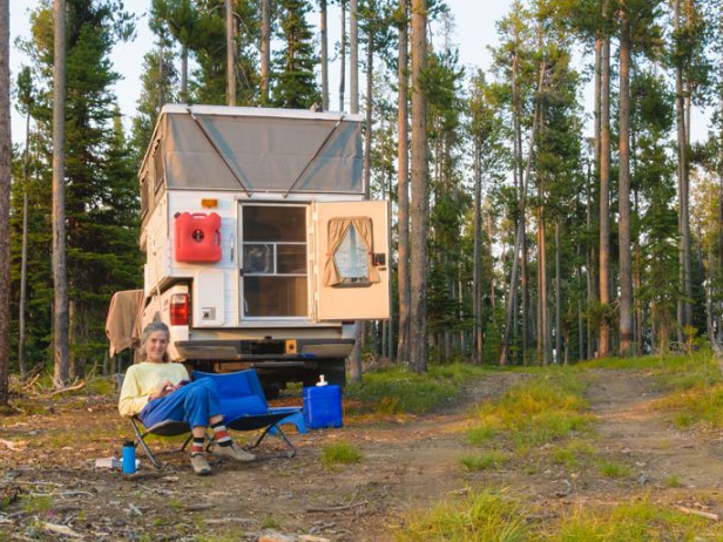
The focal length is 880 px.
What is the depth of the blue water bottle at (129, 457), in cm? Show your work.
Endpoints: (128, 440), (129, 474)
True span ≈ 24.4 cm
Span in pixels = √((129 − 128)² + (474 − 440)²) = 34 px
Depth = focal length × true span / span in pixels = 880 × 24.4 / 34 = 631.5 cm
